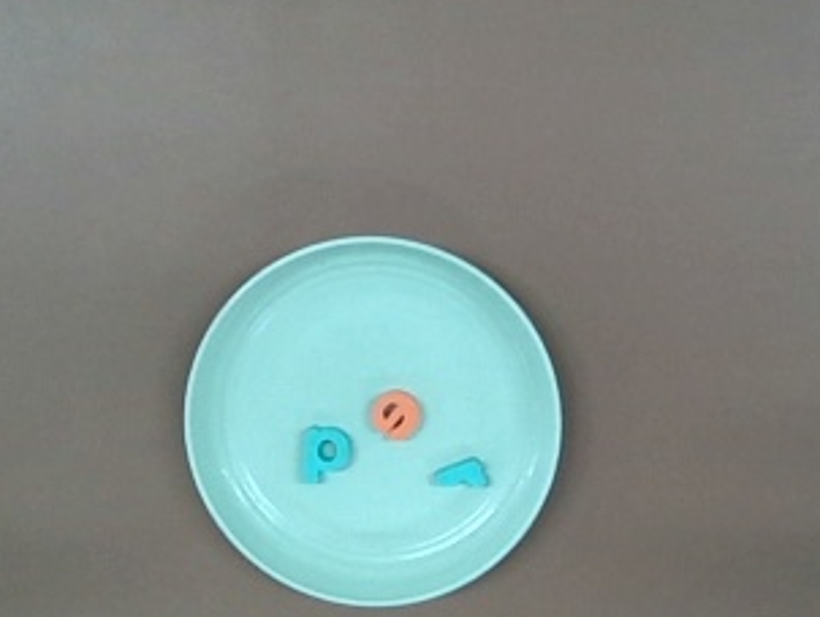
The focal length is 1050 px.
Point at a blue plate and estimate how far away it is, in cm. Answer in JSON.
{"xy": [370, 392], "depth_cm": 56.9}
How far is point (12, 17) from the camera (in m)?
0.558
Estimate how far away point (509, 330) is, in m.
0.555
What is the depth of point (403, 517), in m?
0.577
